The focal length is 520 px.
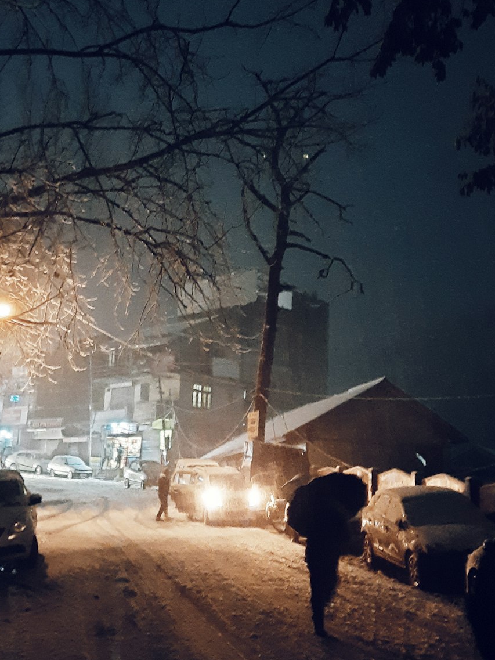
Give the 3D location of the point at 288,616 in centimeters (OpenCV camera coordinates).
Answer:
(56, 392, 712)

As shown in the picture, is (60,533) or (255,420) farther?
(255,420)

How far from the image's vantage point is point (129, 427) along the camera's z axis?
47.0 meters

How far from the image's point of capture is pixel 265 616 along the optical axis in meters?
7.05

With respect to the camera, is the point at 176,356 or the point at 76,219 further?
the point at 176,356

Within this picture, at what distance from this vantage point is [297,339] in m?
56.3

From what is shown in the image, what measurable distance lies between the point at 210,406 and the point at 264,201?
38893mm

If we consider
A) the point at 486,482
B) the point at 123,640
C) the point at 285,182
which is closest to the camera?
the point at 123,640

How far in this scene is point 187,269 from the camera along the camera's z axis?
26.0 feet

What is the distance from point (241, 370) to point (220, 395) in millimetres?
3848

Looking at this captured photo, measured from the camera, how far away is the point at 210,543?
42.7ft

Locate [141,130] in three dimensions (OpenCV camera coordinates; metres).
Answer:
(-1.49, -2.82, 7.44)

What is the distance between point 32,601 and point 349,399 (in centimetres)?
2302

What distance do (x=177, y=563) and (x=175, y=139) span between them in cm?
800

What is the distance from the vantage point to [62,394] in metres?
63.6

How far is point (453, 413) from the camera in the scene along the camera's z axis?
4341cm

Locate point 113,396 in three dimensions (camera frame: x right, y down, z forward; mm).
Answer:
(-12829, 6397, 50250)

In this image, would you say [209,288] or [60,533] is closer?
[209,288]

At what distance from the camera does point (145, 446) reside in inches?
1791

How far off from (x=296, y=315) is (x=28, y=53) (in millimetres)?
50311

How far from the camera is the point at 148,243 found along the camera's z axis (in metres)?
8.00

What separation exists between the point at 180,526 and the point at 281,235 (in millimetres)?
12010

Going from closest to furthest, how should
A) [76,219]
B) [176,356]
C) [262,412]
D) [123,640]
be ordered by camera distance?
1. [123,640]
2. [76,219]
3. [262,412]
4. [176,356]
